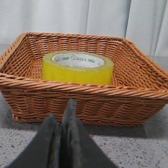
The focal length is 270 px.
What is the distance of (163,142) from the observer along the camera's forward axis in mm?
340

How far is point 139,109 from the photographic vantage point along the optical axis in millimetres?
330

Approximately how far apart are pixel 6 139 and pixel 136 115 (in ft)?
0.53

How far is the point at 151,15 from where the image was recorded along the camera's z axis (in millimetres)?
766

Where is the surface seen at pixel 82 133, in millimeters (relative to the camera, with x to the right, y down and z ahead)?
(-1, 18, 99)

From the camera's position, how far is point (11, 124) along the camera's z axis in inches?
13.29

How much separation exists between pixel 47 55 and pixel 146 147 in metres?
0.20

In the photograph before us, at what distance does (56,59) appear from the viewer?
0.43 m

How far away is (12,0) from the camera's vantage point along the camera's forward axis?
723 mm

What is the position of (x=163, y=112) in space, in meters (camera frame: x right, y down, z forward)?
(0.122, 0.044, 0.424)

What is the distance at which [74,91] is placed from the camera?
29.9 cm

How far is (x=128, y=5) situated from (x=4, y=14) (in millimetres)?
351

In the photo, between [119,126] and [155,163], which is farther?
[119,126]

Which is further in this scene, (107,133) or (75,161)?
(107,133)

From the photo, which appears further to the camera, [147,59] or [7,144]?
[147,59]

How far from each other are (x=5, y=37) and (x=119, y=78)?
0.41 m

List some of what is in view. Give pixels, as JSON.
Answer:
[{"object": "yellow tape roll", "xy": [78, 67]}, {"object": "brown wicker basket", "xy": [151, 88]}]

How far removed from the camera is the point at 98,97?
0.31 m
